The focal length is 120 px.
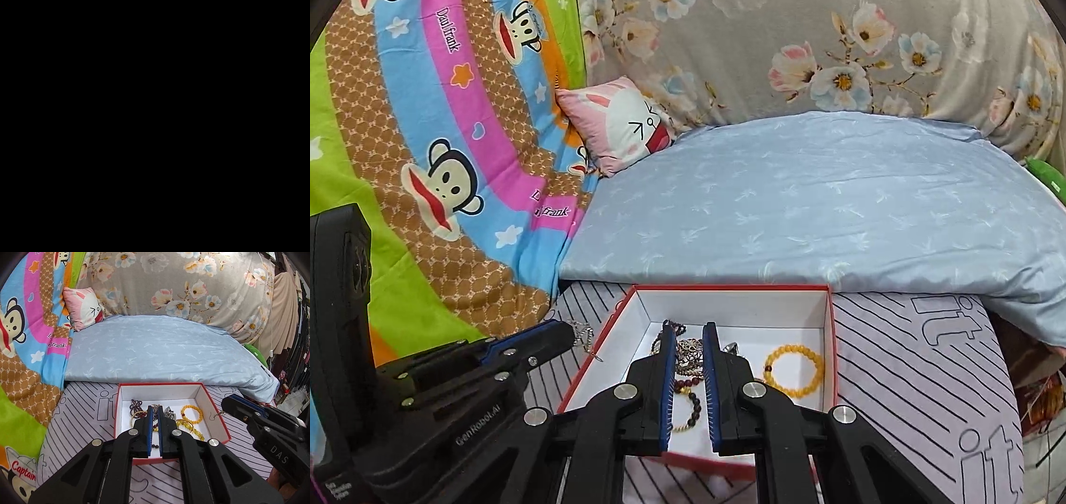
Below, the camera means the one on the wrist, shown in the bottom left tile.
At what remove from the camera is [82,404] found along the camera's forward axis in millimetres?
285

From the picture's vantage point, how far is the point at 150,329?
0.72 metres

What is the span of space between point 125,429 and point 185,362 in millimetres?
328

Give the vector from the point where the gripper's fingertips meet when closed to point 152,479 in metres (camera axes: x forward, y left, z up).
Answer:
(0.040, 0.005, -0.164)

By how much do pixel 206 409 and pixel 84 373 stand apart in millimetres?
380

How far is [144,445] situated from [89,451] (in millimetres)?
36

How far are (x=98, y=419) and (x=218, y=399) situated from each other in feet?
1.22

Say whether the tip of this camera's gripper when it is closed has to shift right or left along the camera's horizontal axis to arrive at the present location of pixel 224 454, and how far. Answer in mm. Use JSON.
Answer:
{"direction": "right", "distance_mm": 40}

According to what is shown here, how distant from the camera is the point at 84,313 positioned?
2.021 ft

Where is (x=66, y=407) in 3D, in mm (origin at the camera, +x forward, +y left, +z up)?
(264, 253, -85)

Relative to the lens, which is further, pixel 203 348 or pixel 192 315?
pixel 192 315

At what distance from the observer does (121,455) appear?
55mm

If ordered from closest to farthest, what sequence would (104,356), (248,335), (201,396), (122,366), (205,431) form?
(205,431) → (201,396) → (122,366) → (104,356) → (248,335)

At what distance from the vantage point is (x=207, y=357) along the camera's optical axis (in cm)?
52.8

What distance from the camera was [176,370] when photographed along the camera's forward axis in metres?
0.41

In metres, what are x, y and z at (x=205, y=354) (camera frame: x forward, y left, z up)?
(0.553, -0.254, 0.119)

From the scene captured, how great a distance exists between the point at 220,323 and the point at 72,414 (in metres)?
1.28

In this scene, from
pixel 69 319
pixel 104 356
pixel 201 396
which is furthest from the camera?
pixel 69 319

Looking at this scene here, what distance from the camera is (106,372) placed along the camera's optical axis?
0.35 metres

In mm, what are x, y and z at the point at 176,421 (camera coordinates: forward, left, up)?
(283, -54, -110)

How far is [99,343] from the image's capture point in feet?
1.64

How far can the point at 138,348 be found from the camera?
0.50 meters

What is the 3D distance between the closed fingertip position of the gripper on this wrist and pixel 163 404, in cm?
20.0

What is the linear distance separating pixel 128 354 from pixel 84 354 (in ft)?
0.62

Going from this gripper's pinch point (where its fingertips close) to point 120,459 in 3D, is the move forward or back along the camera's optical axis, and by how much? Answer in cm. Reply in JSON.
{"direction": "back", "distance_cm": 7.9}

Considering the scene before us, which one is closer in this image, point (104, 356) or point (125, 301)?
point (104, 356)

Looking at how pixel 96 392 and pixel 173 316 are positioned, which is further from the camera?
pixel 173 316
